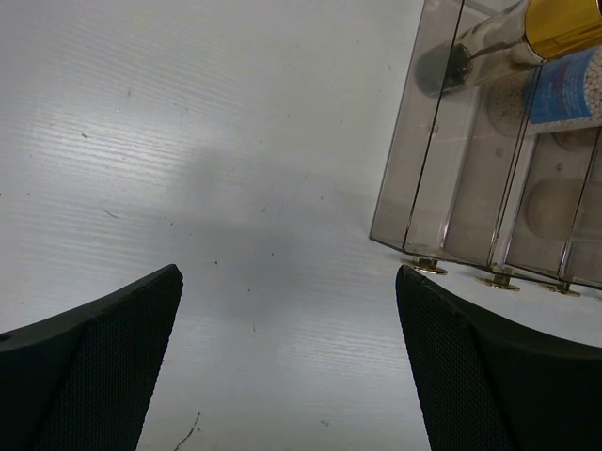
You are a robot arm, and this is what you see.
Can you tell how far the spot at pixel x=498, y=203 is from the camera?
around 0.366 m
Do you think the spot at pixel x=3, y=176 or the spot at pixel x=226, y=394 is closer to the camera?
the spot at pixel x=3, y=176
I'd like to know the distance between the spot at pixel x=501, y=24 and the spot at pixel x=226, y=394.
around 0.345 m
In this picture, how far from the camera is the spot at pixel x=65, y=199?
around 0.262 m
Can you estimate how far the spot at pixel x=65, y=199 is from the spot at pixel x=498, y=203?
around 0.380 m
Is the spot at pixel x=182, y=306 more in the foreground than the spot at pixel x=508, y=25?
no
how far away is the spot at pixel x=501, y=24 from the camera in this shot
around 0.235 m
